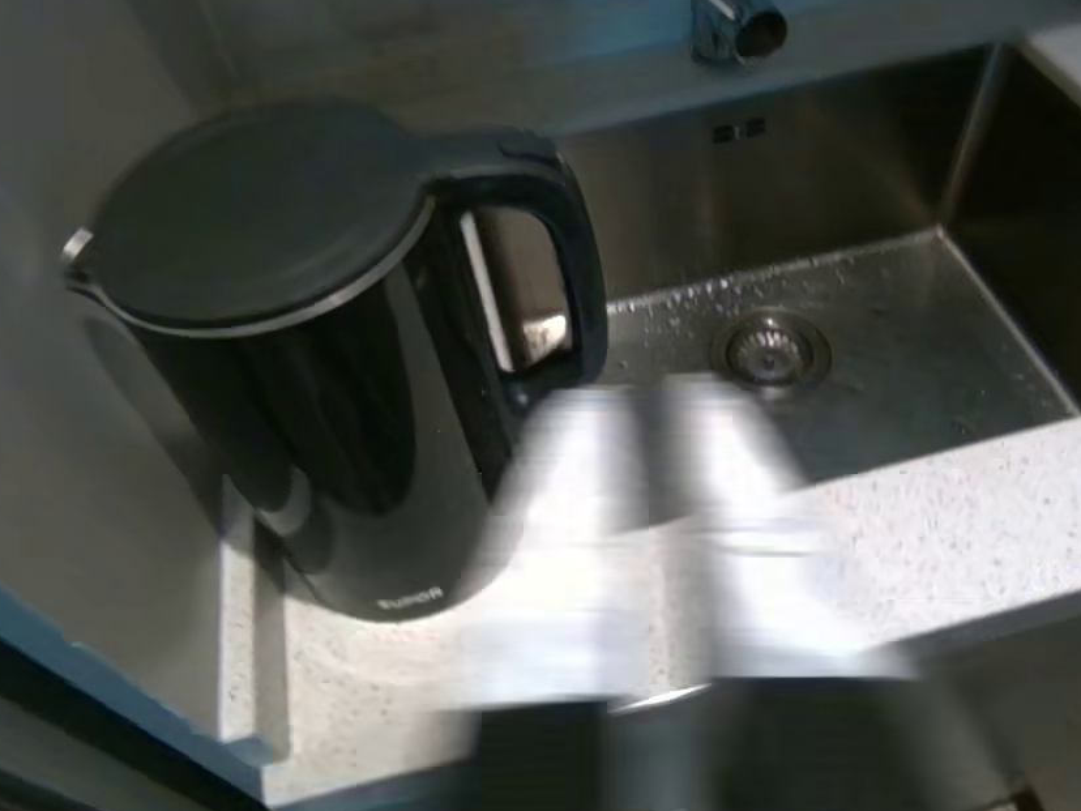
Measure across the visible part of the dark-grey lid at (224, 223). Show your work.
Real size ≈ 12.8 cm
Opposite edges: (81, 260), (423, 174)
Size in the image = √((423 - 81)² + (260 - 174)²) = 353 px
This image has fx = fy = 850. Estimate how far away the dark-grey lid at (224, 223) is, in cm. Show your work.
Distance from the camera = focal length · real size / size in the image = 850 · 12.8 / 353 = 30.8 cm
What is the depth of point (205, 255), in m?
0.299
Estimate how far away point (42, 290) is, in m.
0.318
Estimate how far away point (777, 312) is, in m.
0.864
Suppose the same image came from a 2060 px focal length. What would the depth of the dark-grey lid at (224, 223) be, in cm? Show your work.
Distance from the camera = focal length · real size / size in the image = 2060 · 12.8 / 353 = 74.7 cm
